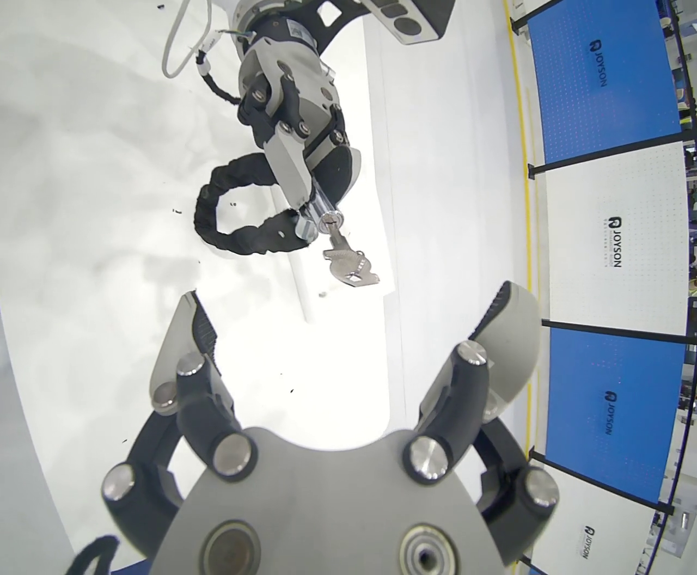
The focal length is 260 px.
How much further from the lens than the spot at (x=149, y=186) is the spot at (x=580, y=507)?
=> 194.7 cm
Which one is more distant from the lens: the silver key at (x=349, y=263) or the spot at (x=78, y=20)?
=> the spot at (x=78, y=20)
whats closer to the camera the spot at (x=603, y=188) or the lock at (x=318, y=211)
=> the lock at (x=318, y=211)
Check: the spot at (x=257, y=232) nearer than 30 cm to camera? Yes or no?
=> yes
